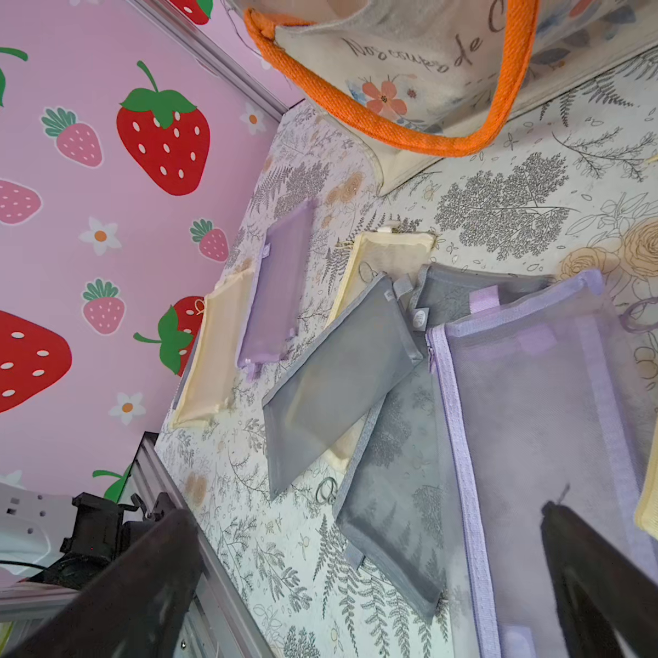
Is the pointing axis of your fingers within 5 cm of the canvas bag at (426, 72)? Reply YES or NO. NO.
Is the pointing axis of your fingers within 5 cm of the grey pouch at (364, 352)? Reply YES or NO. NO.
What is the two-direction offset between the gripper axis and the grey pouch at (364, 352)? Left: 6 mm, down: 105 mm.
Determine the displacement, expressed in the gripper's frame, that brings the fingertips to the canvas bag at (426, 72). Right: 39 mm, up: 119 mm, forward: 245 mm.
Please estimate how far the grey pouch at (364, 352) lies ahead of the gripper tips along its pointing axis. Approximately 260 mm.
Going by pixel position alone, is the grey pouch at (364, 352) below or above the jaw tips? Above.
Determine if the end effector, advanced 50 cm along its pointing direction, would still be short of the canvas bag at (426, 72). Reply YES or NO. NO.
